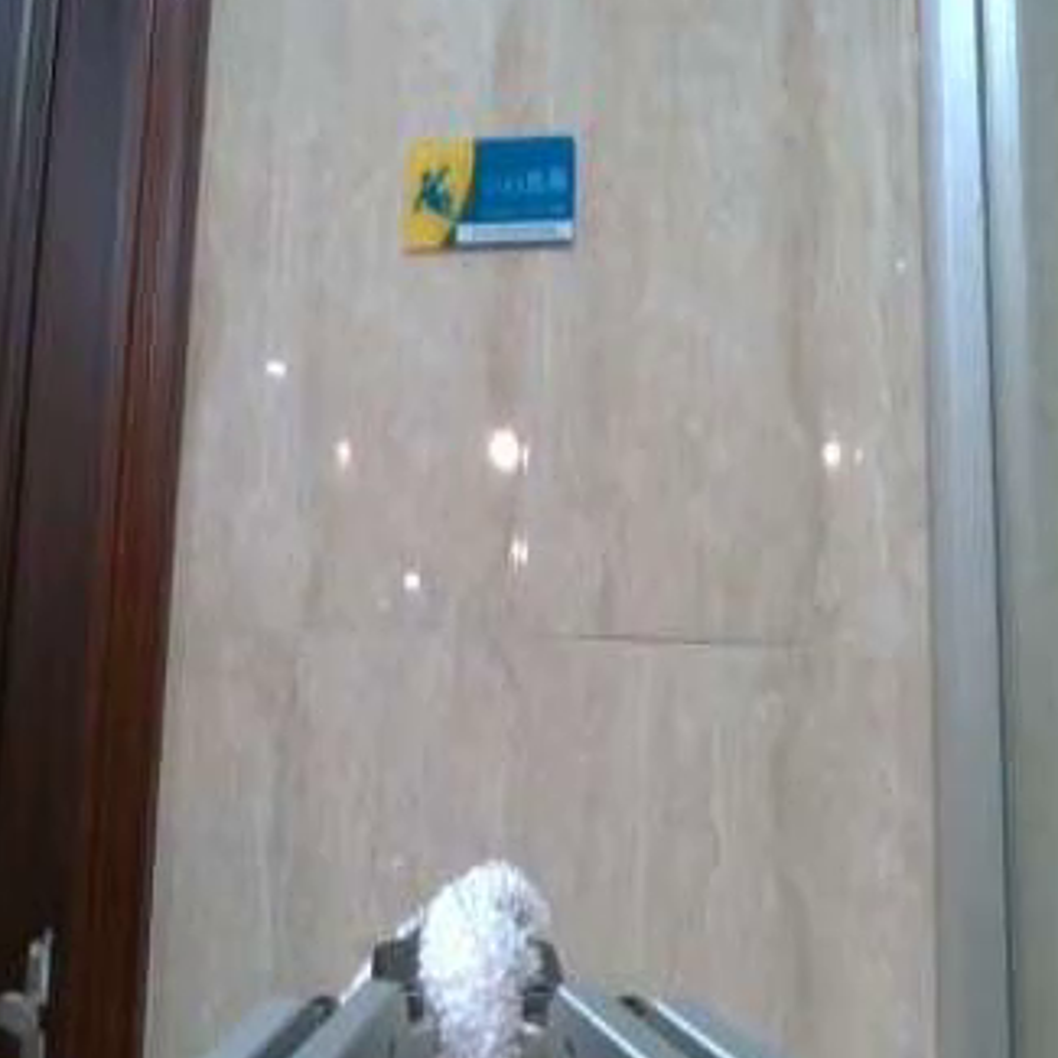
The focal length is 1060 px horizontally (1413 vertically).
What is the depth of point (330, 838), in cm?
72.0
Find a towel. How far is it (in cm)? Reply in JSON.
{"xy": [483, 981], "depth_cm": 19.2}
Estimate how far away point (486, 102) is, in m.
0.78
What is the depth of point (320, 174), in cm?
78.7
